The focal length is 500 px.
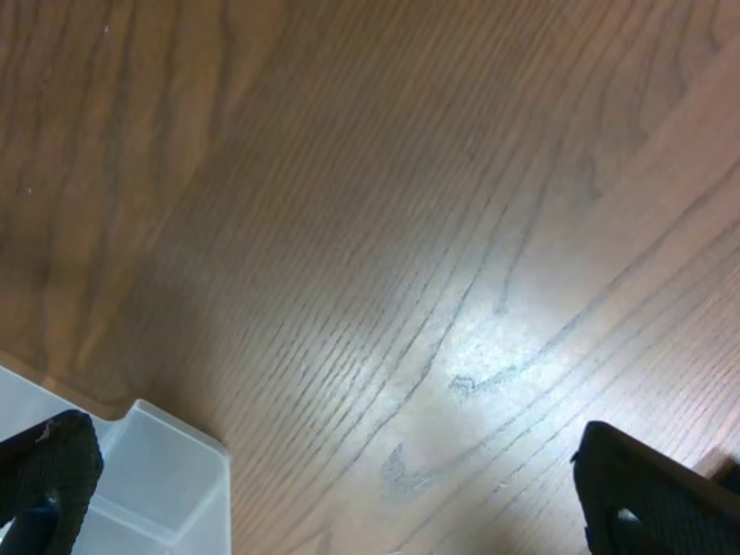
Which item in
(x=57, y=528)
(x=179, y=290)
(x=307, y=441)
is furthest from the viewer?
(x=307, y=441)

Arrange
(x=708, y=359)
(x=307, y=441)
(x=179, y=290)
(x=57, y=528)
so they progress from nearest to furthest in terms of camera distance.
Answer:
1. (x=57, y=528)
2. (x=179, y=290)
3. (x=307, y=441)
4. (x=708, y=359)

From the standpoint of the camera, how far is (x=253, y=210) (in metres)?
0.244

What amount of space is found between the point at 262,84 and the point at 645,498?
21.1 centimetres

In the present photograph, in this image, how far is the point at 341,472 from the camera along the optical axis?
307 mm

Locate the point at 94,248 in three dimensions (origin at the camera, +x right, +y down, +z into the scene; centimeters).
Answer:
(-13.7, -1.4, 23.7)

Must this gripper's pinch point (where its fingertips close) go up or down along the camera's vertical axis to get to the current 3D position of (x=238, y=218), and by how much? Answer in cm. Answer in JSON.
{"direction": "up", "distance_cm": 6.4}

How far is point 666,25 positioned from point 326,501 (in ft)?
1.039

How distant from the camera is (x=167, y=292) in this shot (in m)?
0.251

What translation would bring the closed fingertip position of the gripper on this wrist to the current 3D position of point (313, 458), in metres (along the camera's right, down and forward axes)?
(-0.026, 0.075, 0.205)

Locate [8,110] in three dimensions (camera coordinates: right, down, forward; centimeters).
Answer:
(-16.3, -7.5, 21.0)

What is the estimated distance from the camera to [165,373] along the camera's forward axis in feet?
0.873

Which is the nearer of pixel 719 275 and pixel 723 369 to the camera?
pixel 719 275

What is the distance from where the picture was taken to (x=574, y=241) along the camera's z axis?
277 mm

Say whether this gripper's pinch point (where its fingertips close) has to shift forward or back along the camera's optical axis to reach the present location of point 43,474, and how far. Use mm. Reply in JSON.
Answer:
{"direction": "back", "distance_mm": 19}

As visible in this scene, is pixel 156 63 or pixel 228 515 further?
pixel 228 515

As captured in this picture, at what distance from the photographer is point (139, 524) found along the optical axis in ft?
0.966

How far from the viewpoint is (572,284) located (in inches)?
11.25

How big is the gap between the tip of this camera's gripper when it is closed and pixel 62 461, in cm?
4.7

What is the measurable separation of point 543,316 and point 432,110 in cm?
13.2

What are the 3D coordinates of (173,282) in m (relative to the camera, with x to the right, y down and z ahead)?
(-0.101, 0.003, 0.250)

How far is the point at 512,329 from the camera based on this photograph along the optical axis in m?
0.290

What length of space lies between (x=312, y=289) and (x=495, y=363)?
116 millimetres

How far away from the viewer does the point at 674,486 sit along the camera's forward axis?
0.072m

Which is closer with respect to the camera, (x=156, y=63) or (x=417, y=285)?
(x=156, y=63)

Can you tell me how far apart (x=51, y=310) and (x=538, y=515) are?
12.83 inches

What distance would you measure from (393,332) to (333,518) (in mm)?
135
